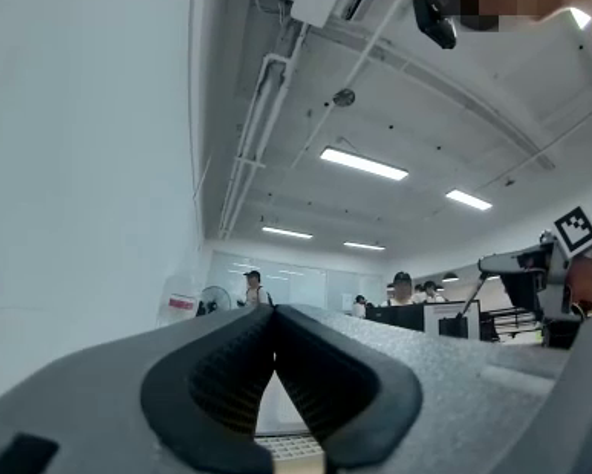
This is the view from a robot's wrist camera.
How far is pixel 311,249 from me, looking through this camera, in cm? 629.3 cm.
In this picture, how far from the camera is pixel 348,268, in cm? 639.4 cm.
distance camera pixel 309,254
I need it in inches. 246.5 in.
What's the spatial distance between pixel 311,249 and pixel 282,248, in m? 0.788 m.
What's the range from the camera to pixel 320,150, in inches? 147.8 in.
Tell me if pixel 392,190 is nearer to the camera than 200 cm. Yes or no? No.
